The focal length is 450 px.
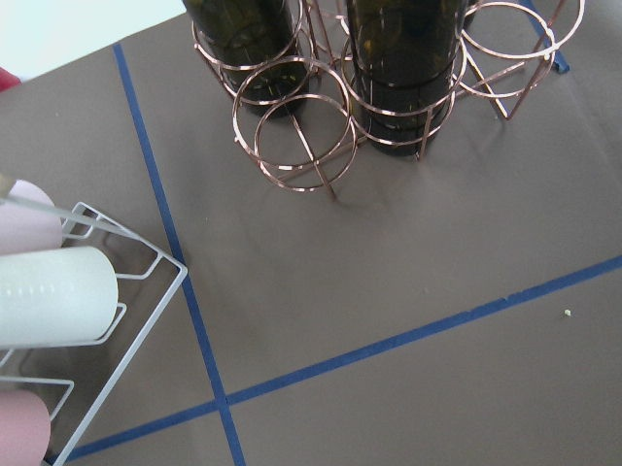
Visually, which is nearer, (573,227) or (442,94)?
(442,94)

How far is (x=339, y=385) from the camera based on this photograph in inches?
15.61

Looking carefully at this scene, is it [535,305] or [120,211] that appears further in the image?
[120,211]

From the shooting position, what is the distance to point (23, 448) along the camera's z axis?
1.121ft

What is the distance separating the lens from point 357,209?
0.42 meters

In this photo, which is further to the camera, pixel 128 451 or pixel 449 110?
pixel 128 451

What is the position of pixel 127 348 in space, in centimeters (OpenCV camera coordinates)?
(-17.4, 10.7, 42.8)

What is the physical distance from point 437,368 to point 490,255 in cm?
10.8

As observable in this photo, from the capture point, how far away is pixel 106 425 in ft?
1.37

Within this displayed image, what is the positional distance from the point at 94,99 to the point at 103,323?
0.27 meters

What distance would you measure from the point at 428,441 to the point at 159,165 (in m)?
0.36

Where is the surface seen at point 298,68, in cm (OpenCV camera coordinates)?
(-1.1, -14.7, 39.7)

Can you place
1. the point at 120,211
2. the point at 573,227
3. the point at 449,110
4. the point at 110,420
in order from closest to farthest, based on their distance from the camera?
1. the point at 449,110
2. the point at 573,227
3. the point at 110,420
4. the point at 120,211

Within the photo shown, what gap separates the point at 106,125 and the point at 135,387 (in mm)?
268

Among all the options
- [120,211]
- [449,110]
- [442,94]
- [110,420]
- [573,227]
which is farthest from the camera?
[120,211]

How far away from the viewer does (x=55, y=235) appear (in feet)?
1.20

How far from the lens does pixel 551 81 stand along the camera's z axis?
1.367 ft

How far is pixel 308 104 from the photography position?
447 millimetres

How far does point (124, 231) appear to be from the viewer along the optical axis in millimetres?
427

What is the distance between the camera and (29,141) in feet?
1.59

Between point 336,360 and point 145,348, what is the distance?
0.593ft

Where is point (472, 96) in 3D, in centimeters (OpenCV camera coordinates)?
(15.2, -13.1, 42.5)

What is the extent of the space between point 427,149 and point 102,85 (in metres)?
0.35
